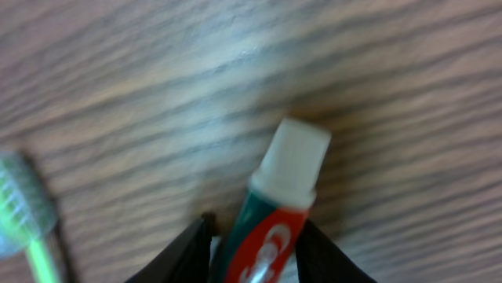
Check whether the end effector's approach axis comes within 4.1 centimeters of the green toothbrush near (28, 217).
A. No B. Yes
A
